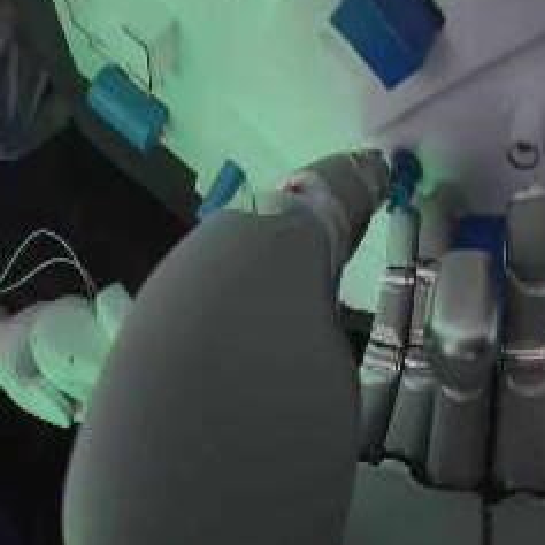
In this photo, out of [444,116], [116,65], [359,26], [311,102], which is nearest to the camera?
[359,26]

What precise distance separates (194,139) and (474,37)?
0.700 feet

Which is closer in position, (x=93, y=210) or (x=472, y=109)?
(x=472, y=109)

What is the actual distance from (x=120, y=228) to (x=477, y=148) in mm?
704

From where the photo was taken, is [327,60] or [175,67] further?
[175,67]

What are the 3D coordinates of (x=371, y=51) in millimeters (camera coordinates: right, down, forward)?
(22, -41, 62)

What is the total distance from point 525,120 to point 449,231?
7.6cm

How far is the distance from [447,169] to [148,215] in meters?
0.672

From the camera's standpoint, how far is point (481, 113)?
0.077m

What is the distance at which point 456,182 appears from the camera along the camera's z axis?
0.353 feet

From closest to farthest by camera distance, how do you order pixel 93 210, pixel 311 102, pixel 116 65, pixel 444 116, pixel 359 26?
pixel 359 26
pixel 444 116
pixel 311 102
pixel 116 65
pixel 93 210

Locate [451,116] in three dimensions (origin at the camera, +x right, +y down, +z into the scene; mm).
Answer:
(57, -42, 86)

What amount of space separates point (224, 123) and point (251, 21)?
3.22 inches

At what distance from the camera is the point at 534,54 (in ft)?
0.172

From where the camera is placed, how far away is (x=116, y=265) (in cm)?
66.0

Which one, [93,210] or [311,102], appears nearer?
[311,102]

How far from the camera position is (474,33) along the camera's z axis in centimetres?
5.6

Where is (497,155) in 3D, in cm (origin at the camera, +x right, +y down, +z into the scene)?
(7.5, -3.3, 8.4)

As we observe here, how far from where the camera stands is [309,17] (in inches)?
3.50

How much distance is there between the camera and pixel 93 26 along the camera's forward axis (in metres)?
0.144

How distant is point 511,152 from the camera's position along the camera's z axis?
2.59 inches

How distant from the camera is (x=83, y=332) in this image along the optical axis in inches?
11.38
